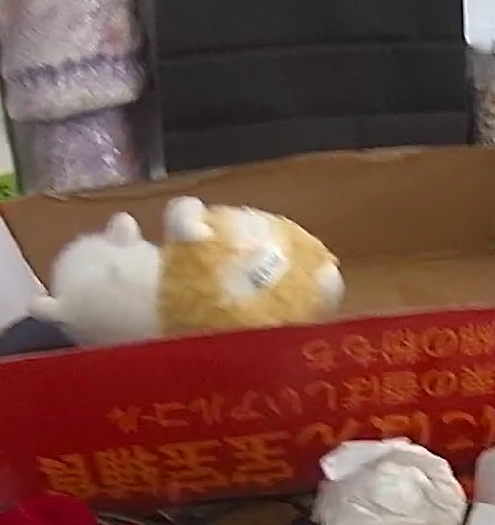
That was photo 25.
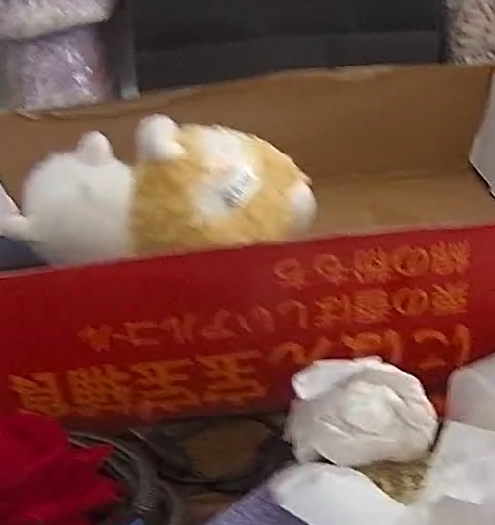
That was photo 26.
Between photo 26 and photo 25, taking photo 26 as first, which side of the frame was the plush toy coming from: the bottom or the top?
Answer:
the top
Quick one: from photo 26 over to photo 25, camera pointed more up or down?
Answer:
up
